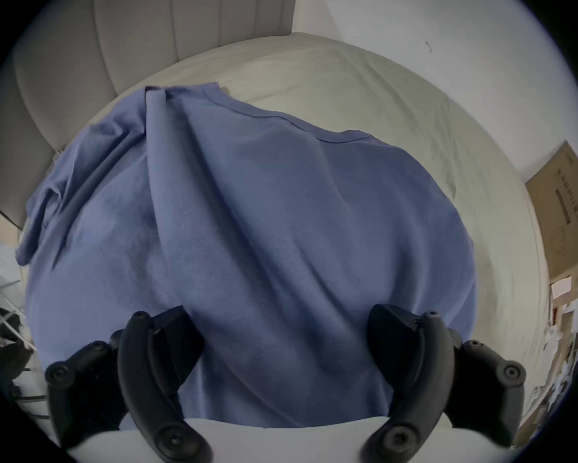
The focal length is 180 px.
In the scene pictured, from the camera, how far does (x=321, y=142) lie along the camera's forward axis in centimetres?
17.4

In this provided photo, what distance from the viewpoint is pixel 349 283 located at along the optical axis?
0.419 feet

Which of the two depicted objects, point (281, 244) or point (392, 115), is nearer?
point (281, 244)

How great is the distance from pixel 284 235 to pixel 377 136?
134 mm

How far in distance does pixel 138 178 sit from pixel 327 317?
213 mm

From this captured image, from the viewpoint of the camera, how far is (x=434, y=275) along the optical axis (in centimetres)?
13.6

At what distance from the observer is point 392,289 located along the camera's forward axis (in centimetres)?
13.3

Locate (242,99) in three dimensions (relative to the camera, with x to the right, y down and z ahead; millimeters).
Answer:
(-48, -138, 155)

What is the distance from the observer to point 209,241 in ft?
0.395

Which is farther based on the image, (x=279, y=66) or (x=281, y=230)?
(x=279, y=66)

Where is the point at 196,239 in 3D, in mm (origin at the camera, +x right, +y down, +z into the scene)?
(-65, 6, 119)

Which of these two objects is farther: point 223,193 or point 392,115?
point 392,115

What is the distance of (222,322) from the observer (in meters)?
0.108

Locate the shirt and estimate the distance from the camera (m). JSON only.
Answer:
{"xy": [260, 246], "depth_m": 0.131}

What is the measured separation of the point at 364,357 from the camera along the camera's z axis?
10.9 cm

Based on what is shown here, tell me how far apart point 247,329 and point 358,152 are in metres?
0.190

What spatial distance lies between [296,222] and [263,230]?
2.5 cm

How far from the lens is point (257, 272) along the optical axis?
0.125 m
